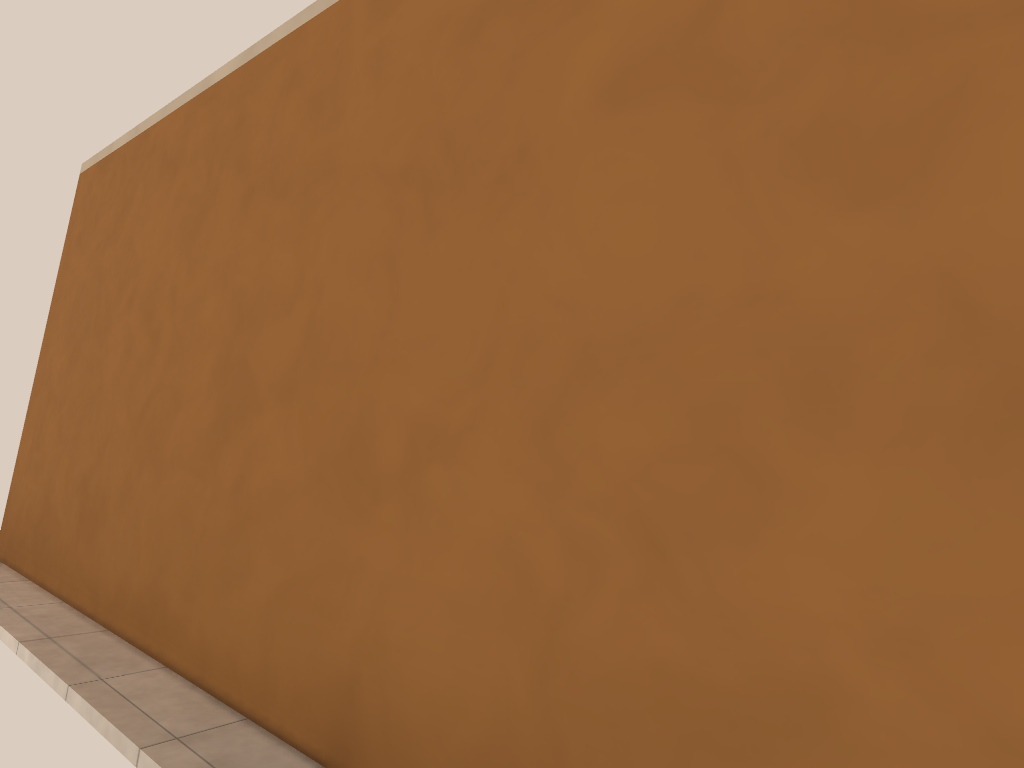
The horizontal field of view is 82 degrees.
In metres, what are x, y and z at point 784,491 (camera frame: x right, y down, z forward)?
(0.497, 0.196, 1.069)

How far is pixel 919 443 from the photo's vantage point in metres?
0.96

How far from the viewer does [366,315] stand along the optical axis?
1.91 metres

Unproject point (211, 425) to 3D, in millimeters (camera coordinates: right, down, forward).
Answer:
(-1230, 170, 2402)

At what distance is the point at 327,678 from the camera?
5.621 feet

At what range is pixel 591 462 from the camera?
4.324 ft

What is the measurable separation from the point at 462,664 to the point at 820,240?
1.23 m

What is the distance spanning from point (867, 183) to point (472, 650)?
4.287 feet

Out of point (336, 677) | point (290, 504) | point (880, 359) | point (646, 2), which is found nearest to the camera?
point (880, 359)

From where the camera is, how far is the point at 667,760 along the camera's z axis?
110.8 cm

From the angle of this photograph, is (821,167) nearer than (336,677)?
Yes

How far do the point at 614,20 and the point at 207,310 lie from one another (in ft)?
6.73

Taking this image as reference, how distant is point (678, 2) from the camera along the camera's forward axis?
4.586 feet

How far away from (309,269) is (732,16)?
1.56 m

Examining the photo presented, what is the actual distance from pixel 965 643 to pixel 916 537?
0.522 feet

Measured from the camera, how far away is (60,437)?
3482 millimetres

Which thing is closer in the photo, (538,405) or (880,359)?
(880,359)

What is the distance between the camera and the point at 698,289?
1238 mm

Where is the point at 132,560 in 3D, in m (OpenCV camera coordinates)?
(-1.692, 0.787, 2.616)

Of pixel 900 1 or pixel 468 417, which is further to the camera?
pixel 468 417

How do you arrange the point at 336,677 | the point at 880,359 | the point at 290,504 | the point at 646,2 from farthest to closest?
the point at 290,504, the point at 336,677, the point at 646,2, the point at 880,359

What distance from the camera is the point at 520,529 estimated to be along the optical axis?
1.40 m

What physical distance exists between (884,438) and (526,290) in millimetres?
862
